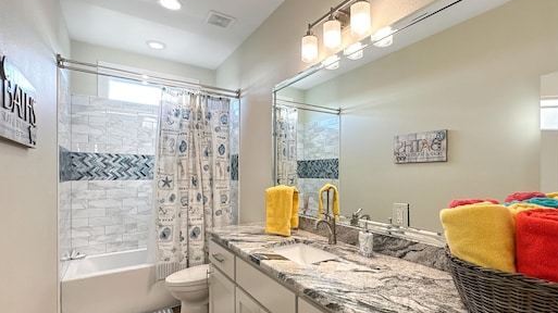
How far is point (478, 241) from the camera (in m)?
0.640
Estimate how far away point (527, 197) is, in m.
0.894
